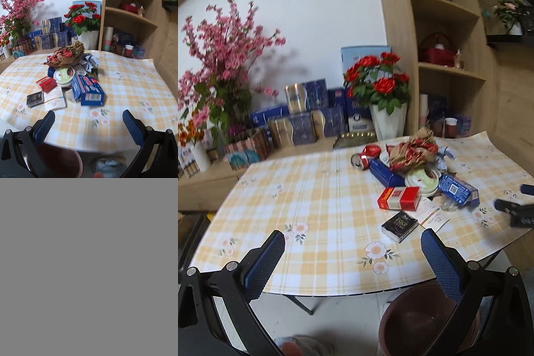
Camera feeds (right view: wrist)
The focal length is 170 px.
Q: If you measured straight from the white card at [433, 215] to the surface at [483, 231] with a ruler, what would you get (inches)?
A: 5 in
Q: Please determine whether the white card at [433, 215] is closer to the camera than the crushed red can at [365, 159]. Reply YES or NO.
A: YES
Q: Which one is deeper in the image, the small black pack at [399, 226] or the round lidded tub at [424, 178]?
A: the round lidded tub
